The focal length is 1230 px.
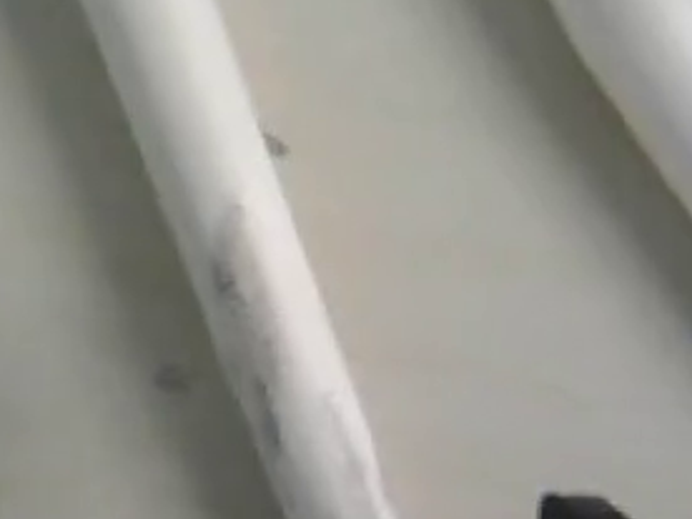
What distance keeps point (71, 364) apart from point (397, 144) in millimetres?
49

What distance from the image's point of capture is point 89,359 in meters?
0.15

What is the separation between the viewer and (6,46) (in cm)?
13.9

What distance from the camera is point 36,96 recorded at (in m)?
0.14

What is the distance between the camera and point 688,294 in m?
0.17

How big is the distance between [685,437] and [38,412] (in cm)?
8.6

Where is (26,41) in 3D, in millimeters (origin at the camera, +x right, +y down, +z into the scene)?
(-37, -25, 139)

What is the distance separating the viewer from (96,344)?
0.15m

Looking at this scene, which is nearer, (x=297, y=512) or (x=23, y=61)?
(x=23, y=61)

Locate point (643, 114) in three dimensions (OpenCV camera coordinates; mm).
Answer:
(36, -18, 154)

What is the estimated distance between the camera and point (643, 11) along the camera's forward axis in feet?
0.48

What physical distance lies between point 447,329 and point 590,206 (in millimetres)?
24

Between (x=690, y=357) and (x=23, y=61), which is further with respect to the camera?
(x=690, y=357)

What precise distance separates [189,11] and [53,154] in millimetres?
23

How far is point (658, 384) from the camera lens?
6.59 inches

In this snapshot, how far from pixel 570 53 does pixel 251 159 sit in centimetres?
4.1

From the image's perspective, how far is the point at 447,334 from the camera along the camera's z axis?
6.29 inches

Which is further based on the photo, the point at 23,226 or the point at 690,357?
the point at 690,357

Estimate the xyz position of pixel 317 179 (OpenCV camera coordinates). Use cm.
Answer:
(-0.4, -1.0, 15.1)

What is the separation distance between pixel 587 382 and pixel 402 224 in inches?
1.34

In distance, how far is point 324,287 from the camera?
0.508ft
